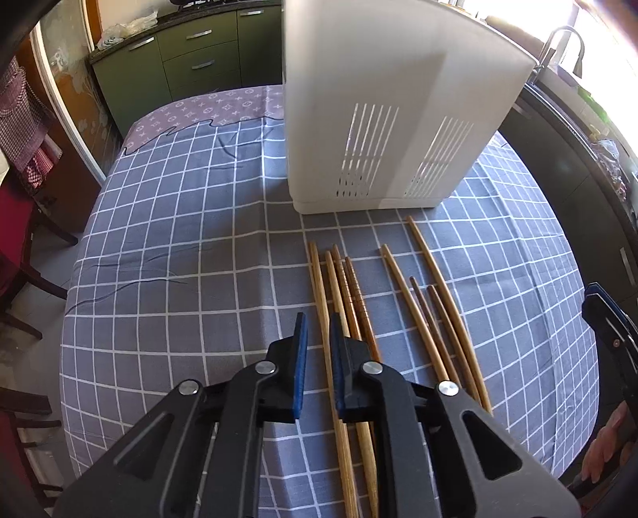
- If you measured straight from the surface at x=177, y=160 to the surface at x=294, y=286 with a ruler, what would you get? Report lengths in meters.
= 0.181
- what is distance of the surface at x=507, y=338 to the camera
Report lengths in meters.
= 0.152
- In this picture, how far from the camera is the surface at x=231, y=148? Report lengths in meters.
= 0.215
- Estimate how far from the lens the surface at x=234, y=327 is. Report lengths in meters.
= 0.144
